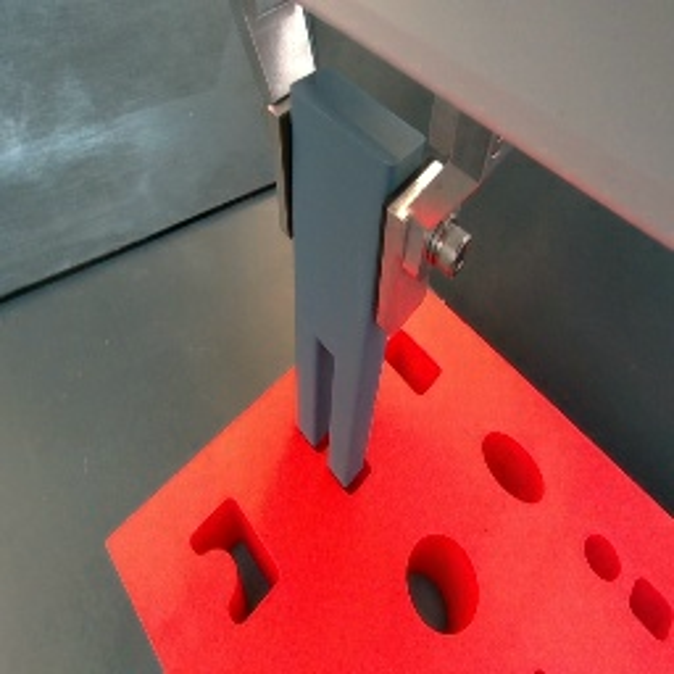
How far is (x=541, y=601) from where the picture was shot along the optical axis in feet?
0.652

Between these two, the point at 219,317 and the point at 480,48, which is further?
the point at 219,317

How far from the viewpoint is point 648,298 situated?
243 mm

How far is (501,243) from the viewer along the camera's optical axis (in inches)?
12.23

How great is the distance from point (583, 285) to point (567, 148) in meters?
0.241

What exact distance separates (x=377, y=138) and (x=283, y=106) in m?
0.034

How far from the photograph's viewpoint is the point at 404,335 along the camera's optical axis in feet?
0.909

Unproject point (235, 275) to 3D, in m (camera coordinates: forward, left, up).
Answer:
(0.357, 0.081, 0.040)

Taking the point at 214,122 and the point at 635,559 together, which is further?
the point at 214,122

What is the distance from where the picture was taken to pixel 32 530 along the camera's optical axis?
24.4 cm

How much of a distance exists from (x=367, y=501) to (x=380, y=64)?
29.7 centimetres

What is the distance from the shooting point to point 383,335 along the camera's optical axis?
15.3cm

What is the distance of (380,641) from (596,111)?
18.0cm

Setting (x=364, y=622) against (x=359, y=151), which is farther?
(x=364, y=622)

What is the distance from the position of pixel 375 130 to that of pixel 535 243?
223 mm

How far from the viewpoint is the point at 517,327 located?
0.312 meters

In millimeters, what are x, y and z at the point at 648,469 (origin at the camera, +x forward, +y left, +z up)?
(258, -202, -63)

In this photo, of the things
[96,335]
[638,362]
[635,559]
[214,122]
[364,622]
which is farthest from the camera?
[214,122]

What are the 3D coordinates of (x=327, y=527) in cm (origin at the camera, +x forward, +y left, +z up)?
(20.8, 0.1, -7.3)

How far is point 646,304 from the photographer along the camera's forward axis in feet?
0.802

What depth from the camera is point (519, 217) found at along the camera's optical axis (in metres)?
0.296

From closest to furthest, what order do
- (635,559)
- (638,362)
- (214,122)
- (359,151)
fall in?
(359,151), (635,559), (638,362), (214,122)

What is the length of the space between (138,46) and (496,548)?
40.3 centimetres
